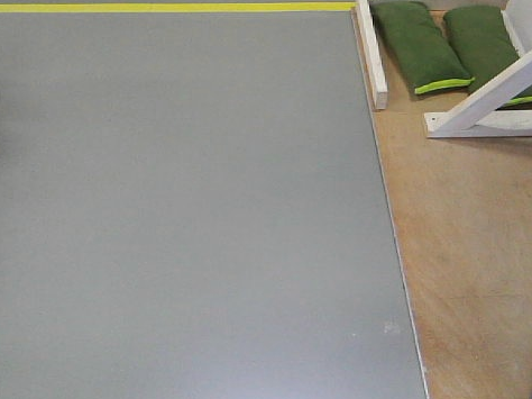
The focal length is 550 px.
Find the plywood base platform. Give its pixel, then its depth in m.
(477, 223), 1.498 m
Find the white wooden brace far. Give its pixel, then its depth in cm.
(484, 120), 166.5 cm
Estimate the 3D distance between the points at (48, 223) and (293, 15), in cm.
115.7
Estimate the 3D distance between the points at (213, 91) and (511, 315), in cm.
111.2
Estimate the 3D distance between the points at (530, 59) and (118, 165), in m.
1.20
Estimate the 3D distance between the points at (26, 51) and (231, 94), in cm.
84.0
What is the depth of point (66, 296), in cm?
139.2
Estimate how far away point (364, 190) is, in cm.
157.0
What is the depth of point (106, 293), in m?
1.39
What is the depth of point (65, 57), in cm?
197.1
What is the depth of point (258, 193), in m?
1.57
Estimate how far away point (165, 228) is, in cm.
150.3
